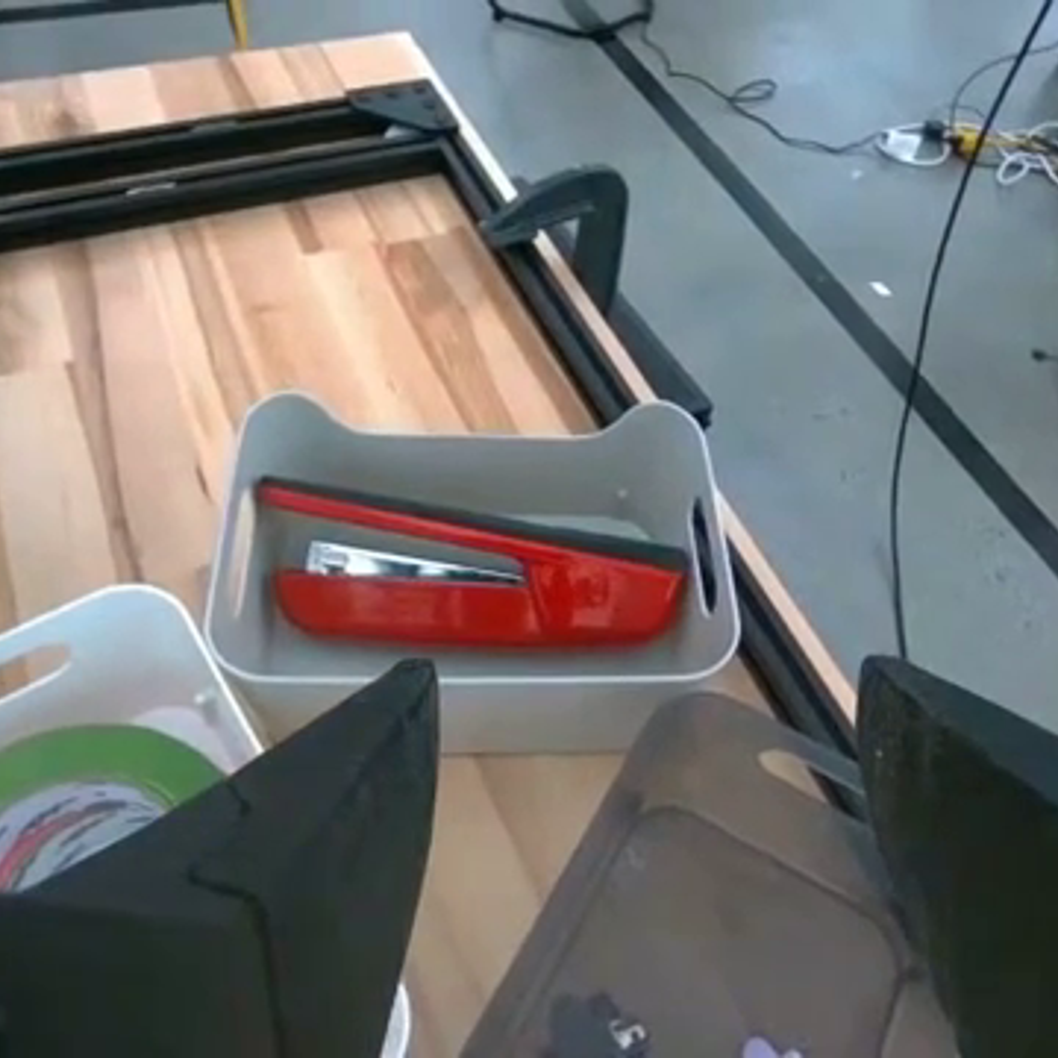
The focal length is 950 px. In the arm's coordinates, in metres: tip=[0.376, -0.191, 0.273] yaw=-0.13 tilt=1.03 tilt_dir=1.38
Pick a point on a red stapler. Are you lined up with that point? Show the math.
Red stapler: at (592, 592)
Spot straight below the gripper: below the image
Error right in the image ≈ 0.021 m
Error up in the image ≈ 0.177 m
Image right, in the arm's axes = (cos(yaw), sin(yaw)) = (cos(-0.13), sin(-0.13)) = (0.992, -0.130)
Image up, in the arm's axes = (-sin(yaw), cos(yaw)) = (0.130, 0.992)
Move = error right × image right + error up × image up = 0.021 × (0.992, -0.130) + 0.177 × (0.130, 0.992) = (0.044, 0.173) m
Goal = tip + move = (0.376, -0.191) + (0.044, 0.173) = (0.420, -0.018) m
Length of the move = √(0.044² + 0.173²) = 0.179 m
Lined up (within 0.02 m)? 0.179 ≥ 0.02, so no
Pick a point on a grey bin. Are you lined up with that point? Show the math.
Grey bin: at (618, 483)
Spot straight below the gripper: below the image
Error right in the image ≈ 0.036 m
Error up in the image ≈ 0.245 m
Image right, in the arm's axes = (cos(yaw), sin(yaw)) = (cos(-0.13), sin(-0.13)) = (0.992, -0.130)
Image up, in the arm's axes = (-sin(yaw), cos(yaw)) = (0.130, 0.992)
Move = error right × image right + error up × image up = 0.036 × (0.992, -0.130) + 0.245 × (0.130, 0.992) = (0.068, 0.238) m
Goal = tip + move = (0.376, -0.191) + (0.068, 0.238) = (0.444, 0.047) m
Length of the move = √(0.068² + 0.238²) = 0.248 m
Lined up (within 0.02 m)? 0.248 ≥ 0.02, so no
